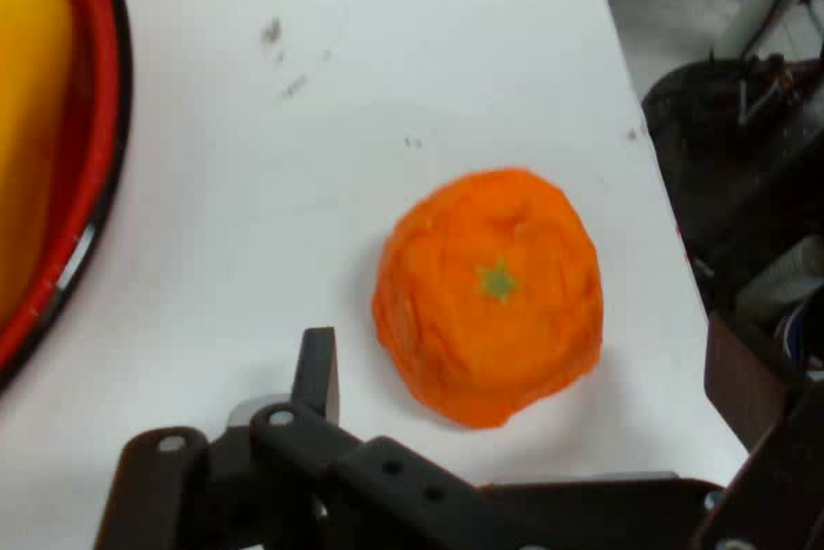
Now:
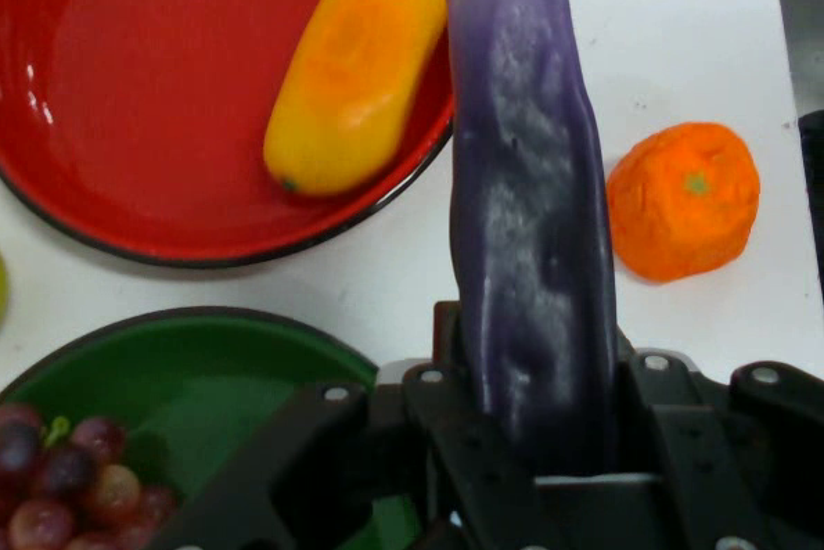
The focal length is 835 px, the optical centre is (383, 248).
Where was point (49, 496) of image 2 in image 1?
out of view
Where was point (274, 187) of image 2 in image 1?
out of view
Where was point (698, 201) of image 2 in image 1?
[504, 310]
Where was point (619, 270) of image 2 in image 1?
[420, 416]
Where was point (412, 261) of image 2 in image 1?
[85, 471]
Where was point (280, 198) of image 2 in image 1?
out of view
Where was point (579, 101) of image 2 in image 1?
out of view
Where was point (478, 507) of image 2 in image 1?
on the gripper
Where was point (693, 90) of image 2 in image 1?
[487, 109]
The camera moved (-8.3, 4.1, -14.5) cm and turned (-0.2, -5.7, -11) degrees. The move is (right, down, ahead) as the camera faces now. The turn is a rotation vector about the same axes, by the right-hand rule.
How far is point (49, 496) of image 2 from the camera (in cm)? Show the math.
In image 1: out of view, so can't triangulate
Depth by eye ~ 30.6 cm
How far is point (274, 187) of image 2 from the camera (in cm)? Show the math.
In image 1: out of view, so can't triangulate
Depth by eye ~ 38.8 cm
